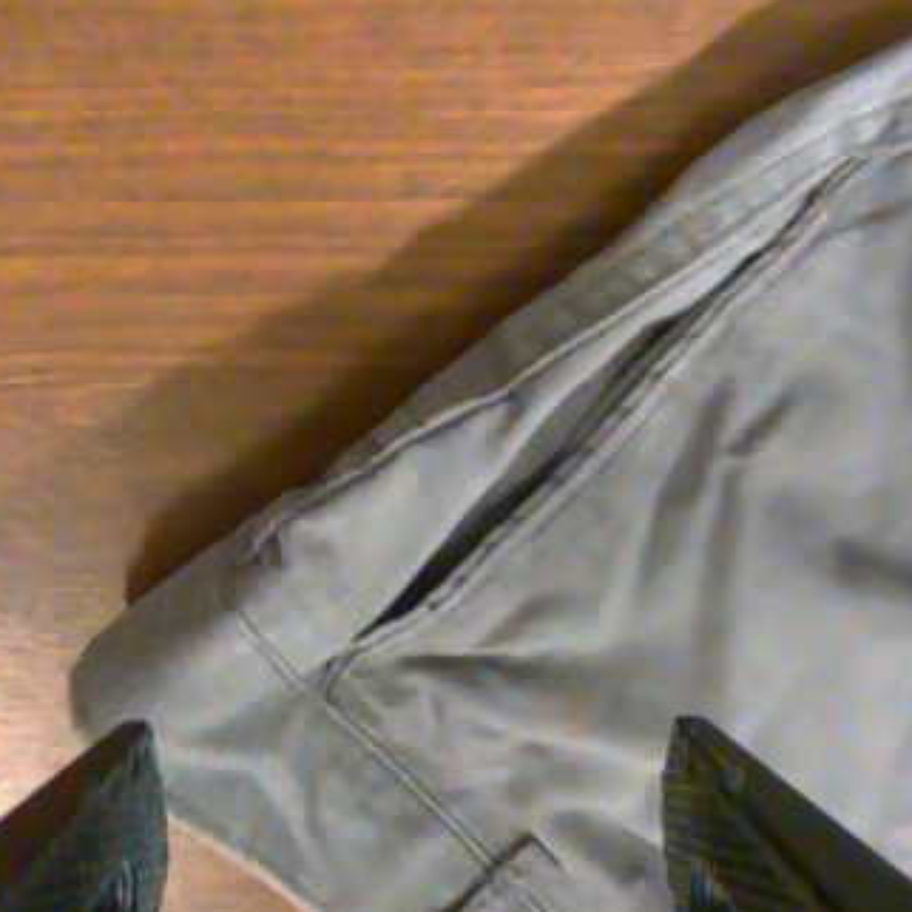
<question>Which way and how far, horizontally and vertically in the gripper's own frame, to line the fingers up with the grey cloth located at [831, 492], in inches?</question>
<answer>3.8 in to the right / 1.3 in down</answer>
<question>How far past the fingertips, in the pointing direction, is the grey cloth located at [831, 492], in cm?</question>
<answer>~11.9 cm</answer>
